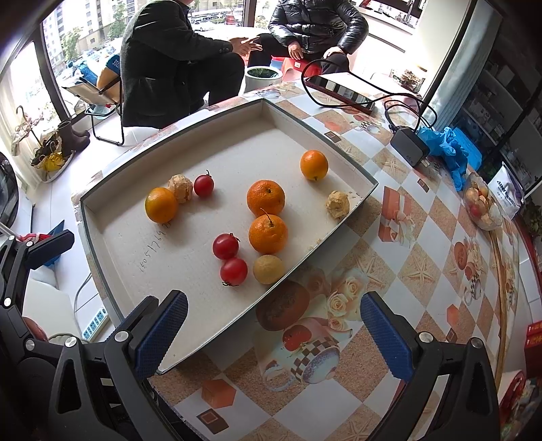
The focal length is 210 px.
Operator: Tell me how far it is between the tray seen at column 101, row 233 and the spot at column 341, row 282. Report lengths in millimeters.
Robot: Around 273 mm
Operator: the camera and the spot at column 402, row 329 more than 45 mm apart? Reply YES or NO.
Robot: YES
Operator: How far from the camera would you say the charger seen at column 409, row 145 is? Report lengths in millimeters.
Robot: Around 285 mm
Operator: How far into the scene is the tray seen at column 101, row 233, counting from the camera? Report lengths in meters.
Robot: Around 0.182 m
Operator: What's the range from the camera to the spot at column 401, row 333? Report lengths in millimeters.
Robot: Around 64 mm
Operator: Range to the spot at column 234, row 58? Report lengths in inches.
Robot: Around 23.9 in
